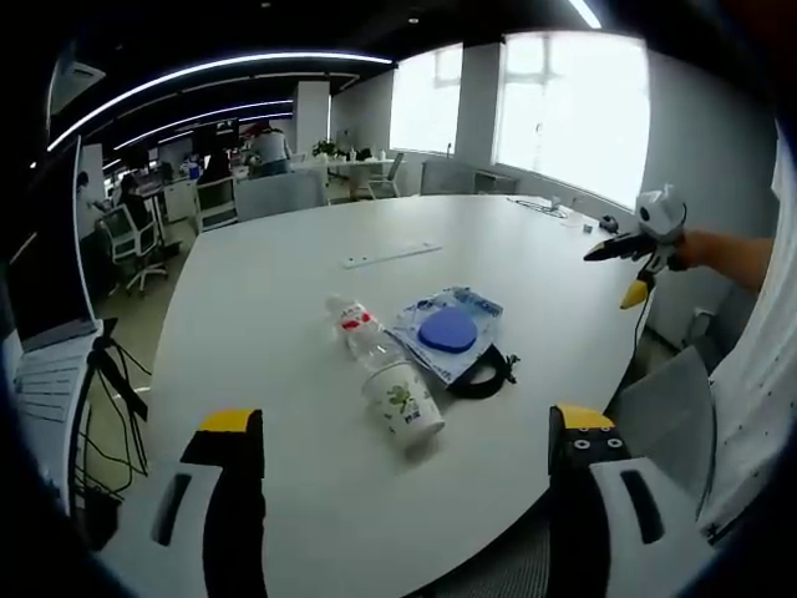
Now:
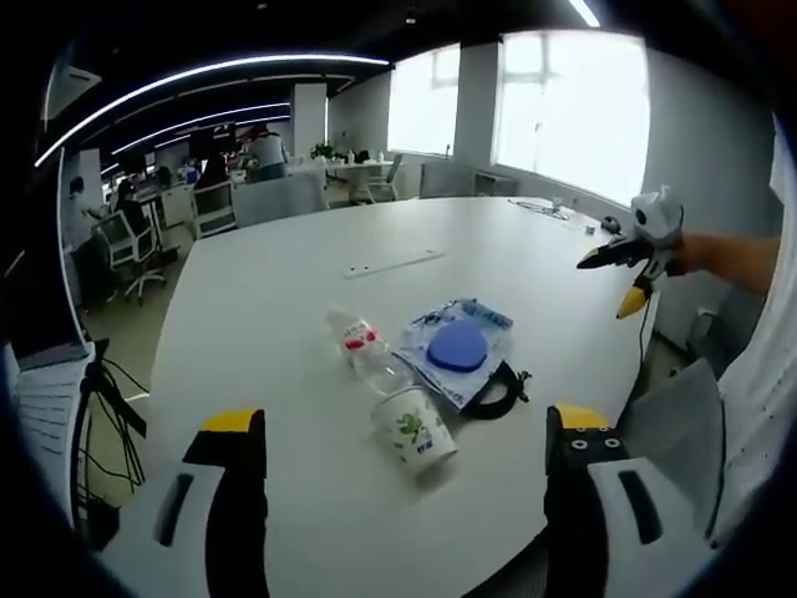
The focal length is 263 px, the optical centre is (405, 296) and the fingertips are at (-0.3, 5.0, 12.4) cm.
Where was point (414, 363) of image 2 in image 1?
[405, 341]
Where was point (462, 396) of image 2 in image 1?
[450, 374]
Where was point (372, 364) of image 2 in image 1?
[366, 343]
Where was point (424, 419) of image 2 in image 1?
[412, 391]
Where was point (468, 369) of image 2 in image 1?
[458, 350]
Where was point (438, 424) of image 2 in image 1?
[426, 397]
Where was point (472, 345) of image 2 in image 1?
[462, 329]
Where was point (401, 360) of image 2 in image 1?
[393, 338]
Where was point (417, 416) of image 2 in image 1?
[406, 388]
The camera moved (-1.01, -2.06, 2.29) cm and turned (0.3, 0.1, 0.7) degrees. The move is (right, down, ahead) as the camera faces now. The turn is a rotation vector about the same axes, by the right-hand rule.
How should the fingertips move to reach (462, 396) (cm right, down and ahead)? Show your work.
In image 1: (450, 374)
Lens distortion: too large to triangulate
Depth ≈ 28.2 cm
Right of the camera ≈ 6.5 cm
Down from the camera ≈ 11.5 cm
Offset = (right, down, depth) − fingertips = (6.5, 11.5, 28.2) − (-0.3, 5.0, 12.4) = (6.8, 6.5, 15.8) cm
Between the fingers? no
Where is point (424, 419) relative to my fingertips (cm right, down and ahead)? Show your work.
In image 1: (412, 391)
Lens distortion: too large to triangulate
Depth ≈ 23.9 cm
Right of the camera ≈ 1.8 cm
Down from the camera ≈ 12.1 cm
Offset = (right, down, depth) − fingertips = (1.8, 12.1, 23.9) − (-0.3, 5.0, 12.4) = (2.1, 7.1, 11.5) cm
Between the fingers? no
